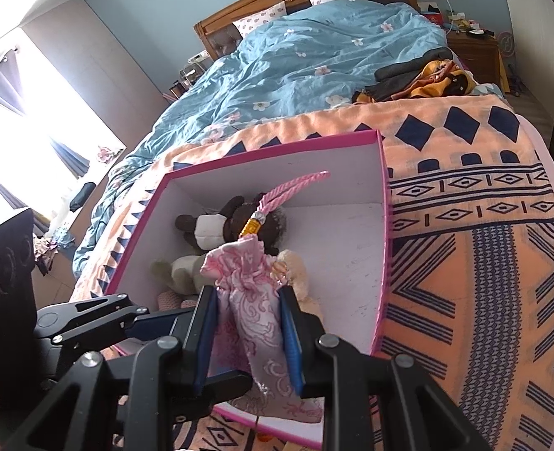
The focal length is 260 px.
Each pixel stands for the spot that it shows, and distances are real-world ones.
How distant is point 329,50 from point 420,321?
1.190 m

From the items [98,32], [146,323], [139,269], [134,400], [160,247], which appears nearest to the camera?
[134,400]

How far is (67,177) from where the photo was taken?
179.7 centimetres

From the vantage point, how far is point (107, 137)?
1.999 m

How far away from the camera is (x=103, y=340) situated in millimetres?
118

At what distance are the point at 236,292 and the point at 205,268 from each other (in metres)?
0.021

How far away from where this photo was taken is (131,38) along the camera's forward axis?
1804 mm

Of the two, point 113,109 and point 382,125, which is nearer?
point 382,125

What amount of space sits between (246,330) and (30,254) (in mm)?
129

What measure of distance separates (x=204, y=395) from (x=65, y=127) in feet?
8.703

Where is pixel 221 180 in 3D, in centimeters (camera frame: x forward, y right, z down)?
(31.4, -6.9, -5.7)

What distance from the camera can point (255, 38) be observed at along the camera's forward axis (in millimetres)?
1345

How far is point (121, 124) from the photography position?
6.687 feet

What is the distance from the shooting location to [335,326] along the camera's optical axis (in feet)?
0.739

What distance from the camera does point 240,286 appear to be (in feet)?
0.355

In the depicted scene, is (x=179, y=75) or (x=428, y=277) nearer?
(x=428, y=277)

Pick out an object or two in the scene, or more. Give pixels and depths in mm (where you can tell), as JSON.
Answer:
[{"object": "pink brocade pouch", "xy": [252, 313], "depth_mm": 101}, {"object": "patterned orange blanket", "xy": [484, 259]}]

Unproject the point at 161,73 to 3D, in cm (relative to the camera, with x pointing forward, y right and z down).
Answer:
(217.9, -117.8, -164.0)
